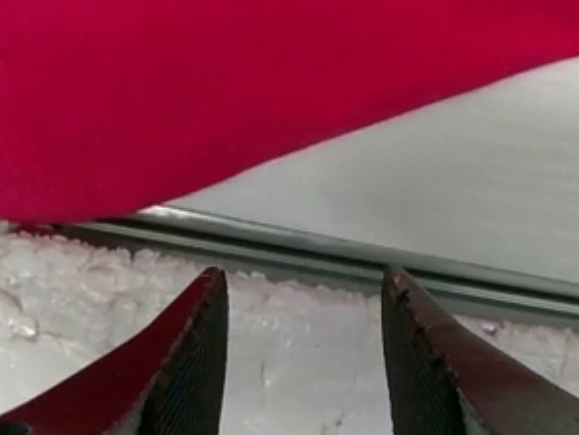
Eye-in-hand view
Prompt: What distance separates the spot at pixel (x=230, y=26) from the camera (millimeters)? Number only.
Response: 179

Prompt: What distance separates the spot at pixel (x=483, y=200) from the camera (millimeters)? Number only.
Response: 184

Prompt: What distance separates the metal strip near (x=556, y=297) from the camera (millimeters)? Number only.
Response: 188

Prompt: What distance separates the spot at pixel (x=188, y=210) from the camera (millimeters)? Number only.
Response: 197

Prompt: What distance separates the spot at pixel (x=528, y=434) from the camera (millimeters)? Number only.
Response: 77

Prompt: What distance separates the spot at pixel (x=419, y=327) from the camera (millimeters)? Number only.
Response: 117

